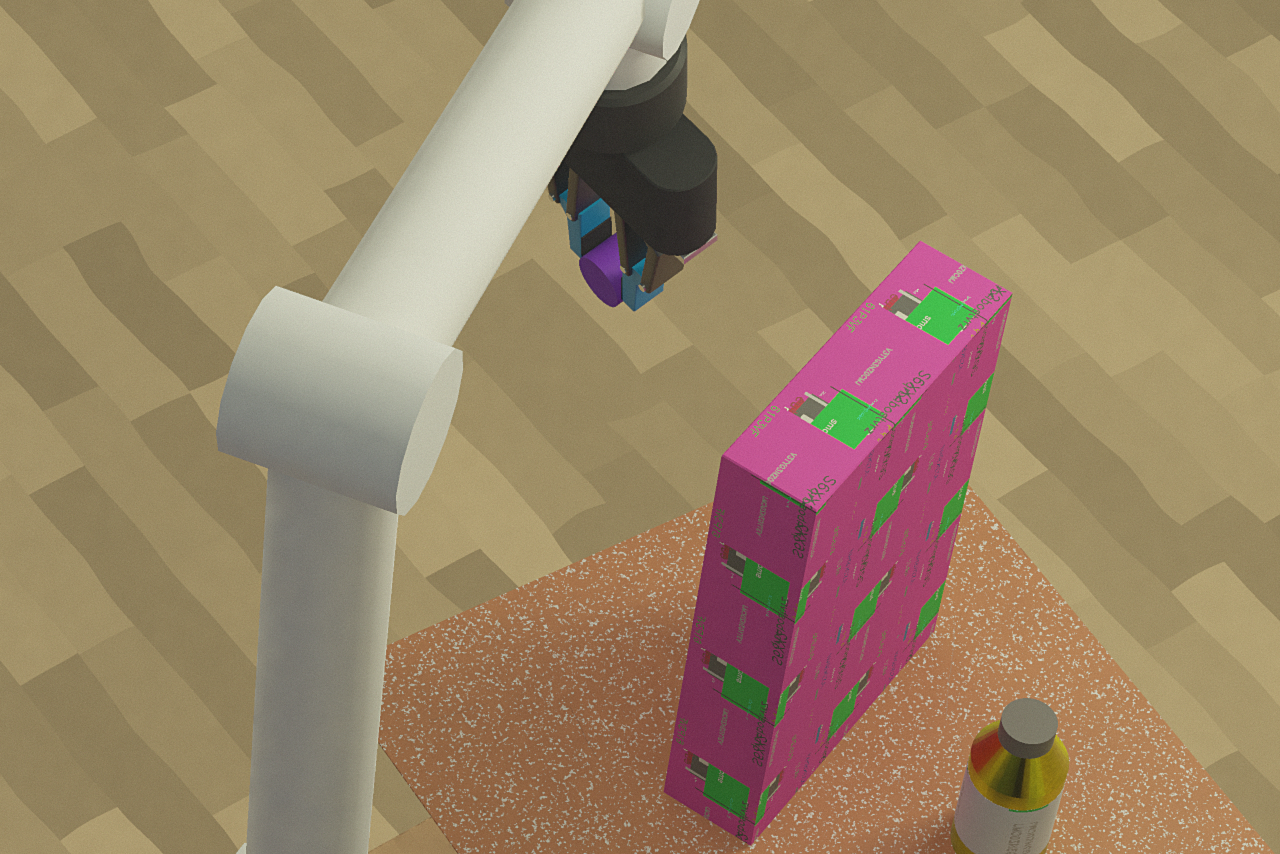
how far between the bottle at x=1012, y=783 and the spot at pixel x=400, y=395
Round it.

approx. 0.7 m

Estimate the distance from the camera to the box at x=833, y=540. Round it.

approx. 2.6 m

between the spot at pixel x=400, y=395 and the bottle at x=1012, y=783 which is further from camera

the bottle at x=1012, y=783

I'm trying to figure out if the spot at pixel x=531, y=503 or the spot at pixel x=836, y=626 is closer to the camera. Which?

the spot at pixel x=836, y=626

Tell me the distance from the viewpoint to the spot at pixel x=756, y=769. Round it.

approx. 2.7 m

